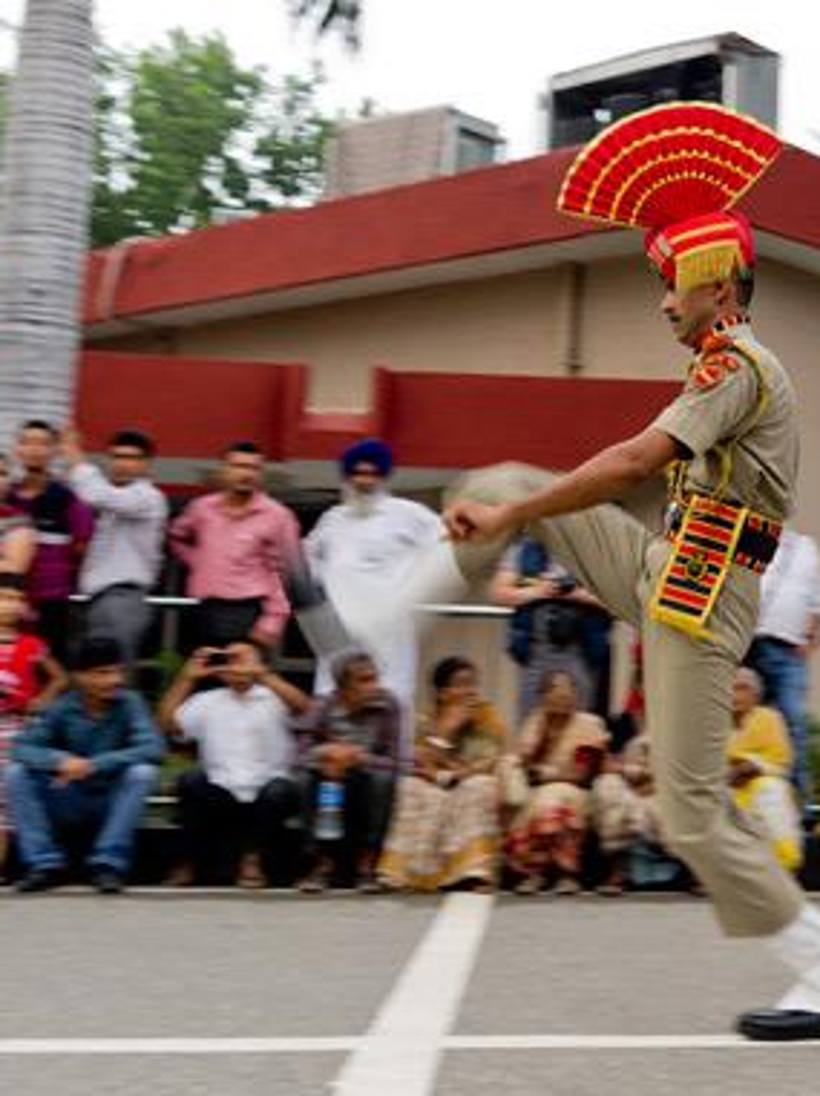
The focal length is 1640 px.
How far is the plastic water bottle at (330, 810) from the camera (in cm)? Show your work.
Edges: (331, 780), (327, 842)
Real size ≈ 28.0 cm
Size in pixels = sqrt((331 - 327)^2 + (842 - 780)^2) = 62 px
Distance from the camera = focal length * real size / size in pixels = 1640 * 28.0 / 62 = 740.6 cm
